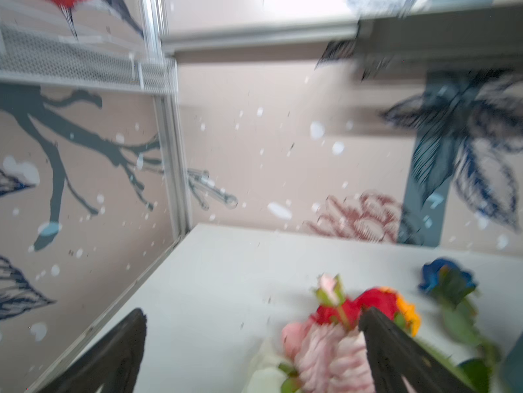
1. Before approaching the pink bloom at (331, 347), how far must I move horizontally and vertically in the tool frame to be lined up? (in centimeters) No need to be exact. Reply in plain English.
Aligning the claw with the pink bloom at (331, 347) in gripper coordinates takes 7 cm to the right and 12 cm down.
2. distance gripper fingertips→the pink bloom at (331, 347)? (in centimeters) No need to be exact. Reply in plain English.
Right now, the pink bloom at (331, 347) is 16 cm from the gripper tips.
